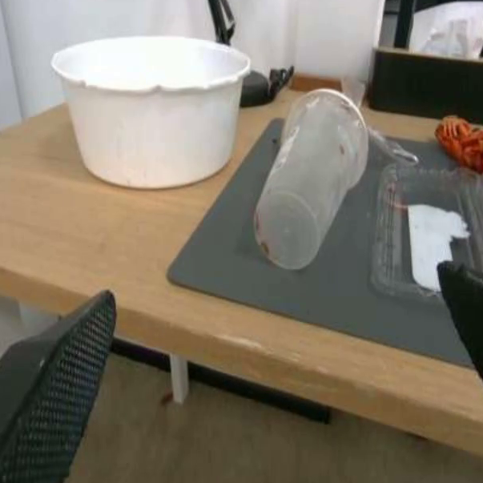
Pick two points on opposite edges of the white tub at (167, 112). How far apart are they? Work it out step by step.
True size ≈ 18.3 cm
Endpoints: (69, 112), (239, 112)
Apparent size = 239 − 69 = 170 px
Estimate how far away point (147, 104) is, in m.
0.374
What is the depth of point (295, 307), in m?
0.293
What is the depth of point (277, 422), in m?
1.181
